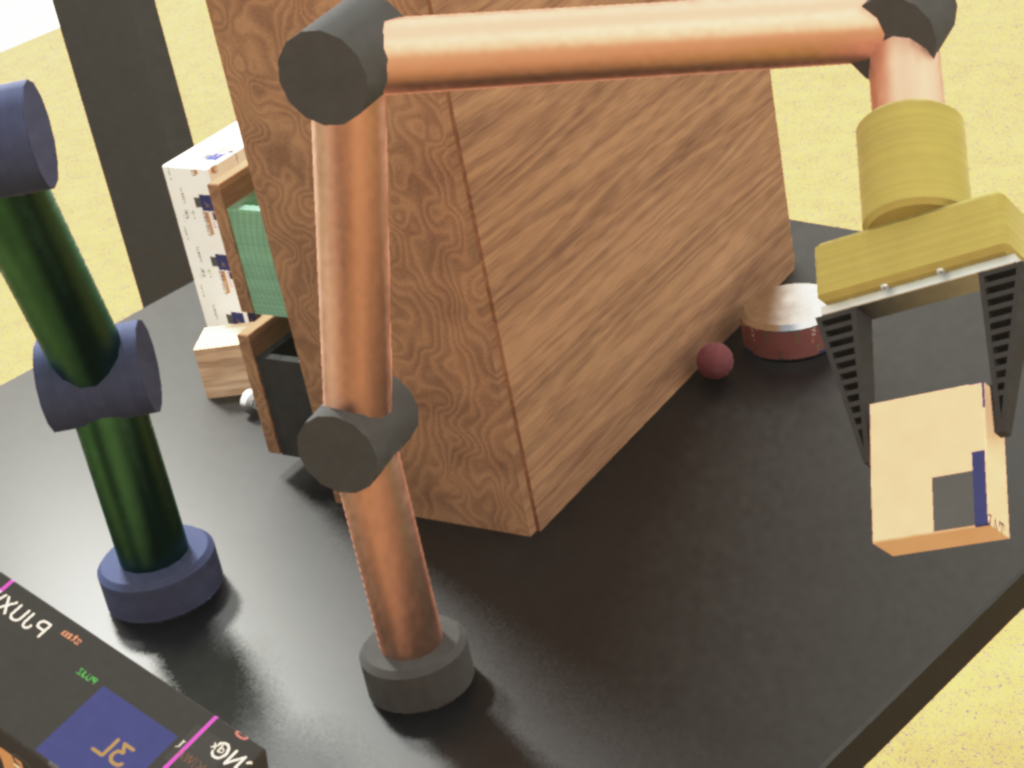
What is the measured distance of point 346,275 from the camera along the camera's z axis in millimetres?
1140

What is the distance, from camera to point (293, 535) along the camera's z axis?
1516 millimetres

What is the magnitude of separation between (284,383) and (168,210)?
5.696 feet

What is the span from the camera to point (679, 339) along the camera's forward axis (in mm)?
1605

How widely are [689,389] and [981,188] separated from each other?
2.572m

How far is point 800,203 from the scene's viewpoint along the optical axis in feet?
13.504

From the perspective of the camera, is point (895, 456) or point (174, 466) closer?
point (895, 456)

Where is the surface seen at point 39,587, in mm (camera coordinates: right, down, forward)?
(-365, 157, 1517)

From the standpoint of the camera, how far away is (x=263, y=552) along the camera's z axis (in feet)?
4.926

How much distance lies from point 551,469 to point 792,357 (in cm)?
26.6

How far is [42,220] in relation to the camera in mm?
1235

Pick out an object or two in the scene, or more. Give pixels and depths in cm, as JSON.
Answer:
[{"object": "ball", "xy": [714, 360], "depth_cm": 159.7}]

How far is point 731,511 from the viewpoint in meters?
1.431

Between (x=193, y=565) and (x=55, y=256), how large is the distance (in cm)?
28.4

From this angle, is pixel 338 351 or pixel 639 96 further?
pixel 639 96

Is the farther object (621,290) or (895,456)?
(621,290)

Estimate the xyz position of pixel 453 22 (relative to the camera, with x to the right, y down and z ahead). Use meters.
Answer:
(-0.033, -0.201, 1.092)

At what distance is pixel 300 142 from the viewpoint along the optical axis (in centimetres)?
138.1
